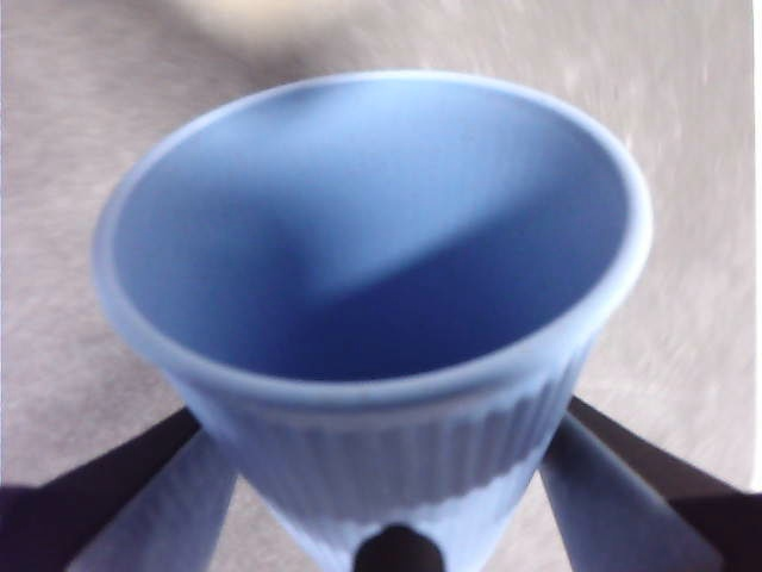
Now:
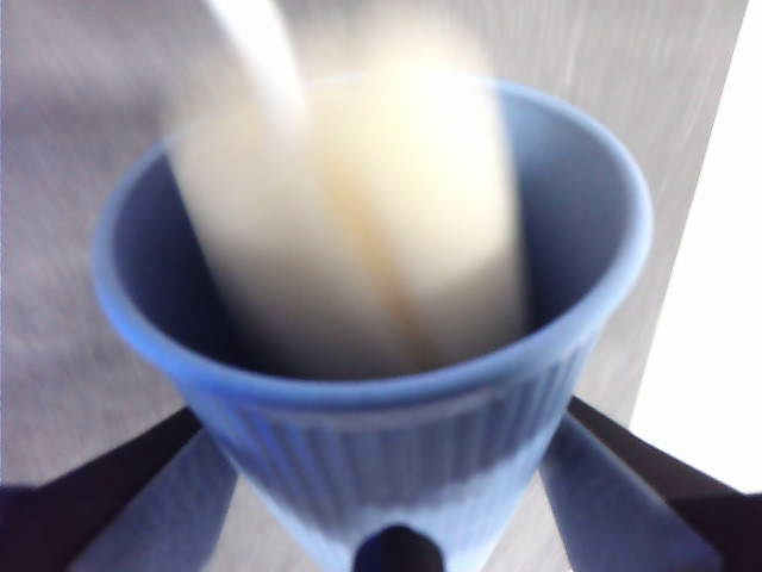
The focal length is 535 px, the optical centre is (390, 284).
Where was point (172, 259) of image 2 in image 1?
moved
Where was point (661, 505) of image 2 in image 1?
on the gripper
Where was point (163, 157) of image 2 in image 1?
moved
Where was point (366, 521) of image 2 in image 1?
moved
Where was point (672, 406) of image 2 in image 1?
out of view
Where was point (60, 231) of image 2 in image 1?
out of view
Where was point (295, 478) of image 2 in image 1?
on the gripper
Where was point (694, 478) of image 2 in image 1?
on the gripper
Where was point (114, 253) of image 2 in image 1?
moved
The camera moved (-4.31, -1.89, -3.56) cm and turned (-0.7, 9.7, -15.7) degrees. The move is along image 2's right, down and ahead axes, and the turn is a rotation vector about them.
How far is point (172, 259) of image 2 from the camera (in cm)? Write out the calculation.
In image 1: it moved, so can't triangulate
Depth ≈ 9.2 cm
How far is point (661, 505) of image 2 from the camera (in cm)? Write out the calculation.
In image 1: it moves with the camera, so can't triangulate
Depth ≈ 8.0 cm
